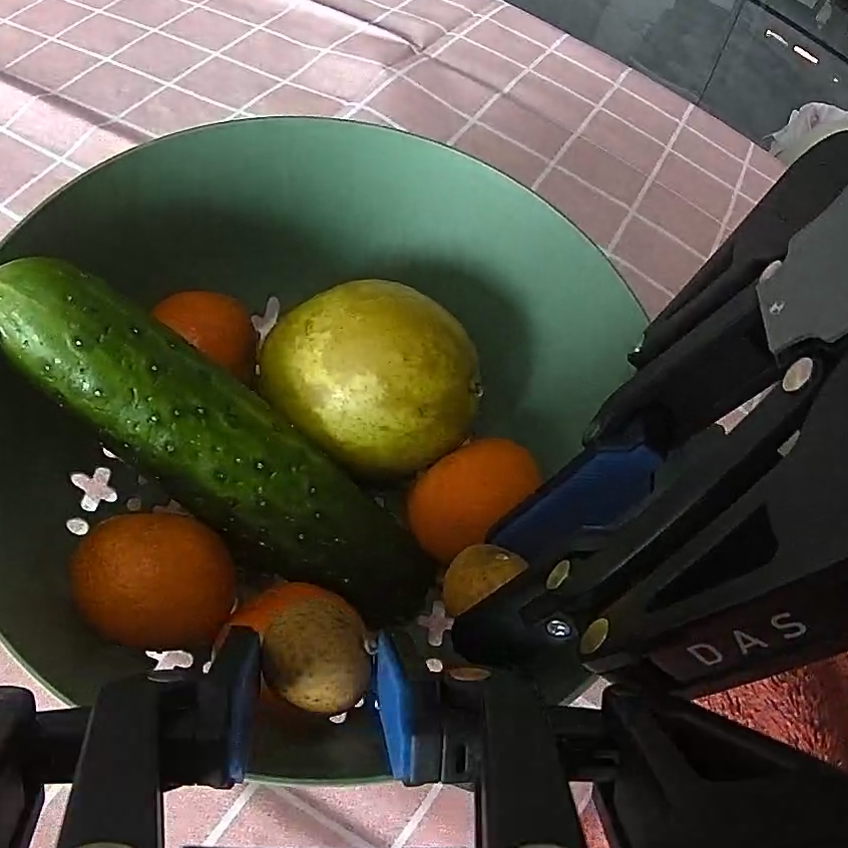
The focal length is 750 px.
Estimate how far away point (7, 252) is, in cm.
19.1
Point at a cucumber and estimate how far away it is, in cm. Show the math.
Location: (157, 401)
Endpoints: (165, 485), (247, 388)
Apparent size = sqrt((247 - 165)^2 + (485 - 388)^2) = 127 px
Actual size ≈ 3.5 cm
Distance from the camera = focal length * actual size / apparent size = 750 * 3.5 / 127 = 20.7 cm
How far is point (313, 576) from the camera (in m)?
0.212
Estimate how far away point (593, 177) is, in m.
0.352
